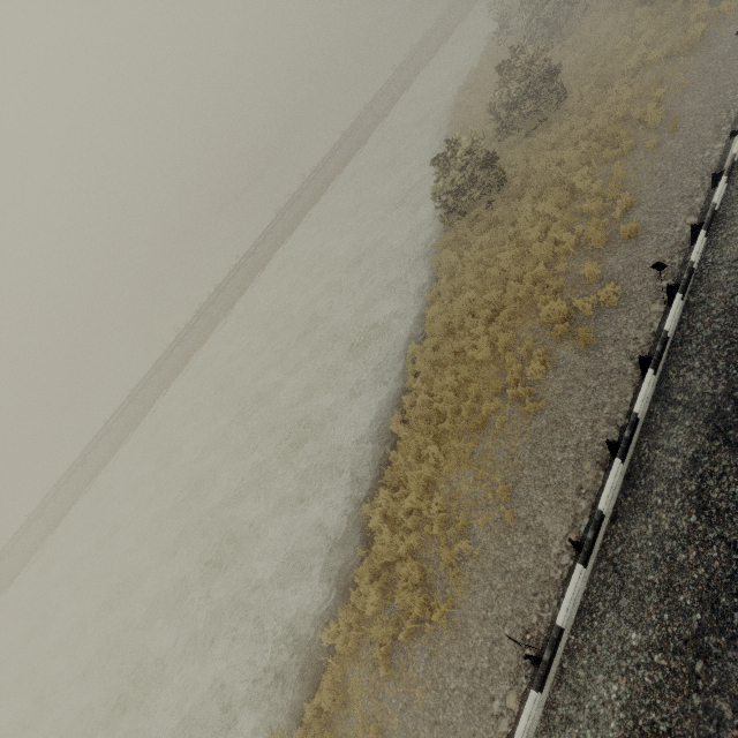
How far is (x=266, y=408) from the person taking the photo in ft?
59.8

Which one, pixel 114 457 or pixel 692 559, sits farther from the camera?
pixel 114 457

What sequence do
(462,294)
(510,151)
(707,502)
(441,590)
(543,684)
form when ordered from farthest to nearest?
(510,151) > (462,294) > (441,590) > (707,502) > (543,684)

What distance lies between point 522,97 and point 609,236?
9.57 metres

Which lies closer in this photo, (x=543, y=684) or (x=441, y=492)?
(x=543, y=684)

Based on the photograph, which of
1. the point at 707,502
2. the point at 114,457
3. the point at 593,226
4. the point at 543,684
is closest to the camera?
the point at 543,684

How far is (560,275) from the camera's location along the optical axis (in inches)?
444

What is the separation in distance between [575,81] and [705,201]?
432 inches

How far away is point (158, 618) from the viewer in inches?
562

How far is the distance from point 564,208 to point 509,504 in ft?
34.6

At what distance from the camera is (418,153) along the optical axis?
25109 mm

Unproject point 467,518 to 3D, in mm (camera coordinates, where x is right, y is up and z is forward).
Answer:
(2336, -3538, 8742)

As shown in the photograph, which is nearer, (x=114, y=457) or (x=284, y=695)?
(x=284, y=695)

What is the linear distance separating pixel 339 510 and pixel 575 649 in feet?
23.0

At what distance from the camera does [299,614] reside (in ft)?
34.1

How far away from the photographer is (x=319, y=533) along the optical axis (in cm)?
1163

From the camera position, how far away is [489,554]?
26.3ft

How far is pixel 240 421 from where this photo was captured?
62.8ft

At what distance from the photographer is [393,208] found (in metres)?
22.6

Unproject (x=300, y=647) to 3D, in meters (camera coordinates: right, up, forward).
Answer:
(-1.82, -7.38, 9.77)
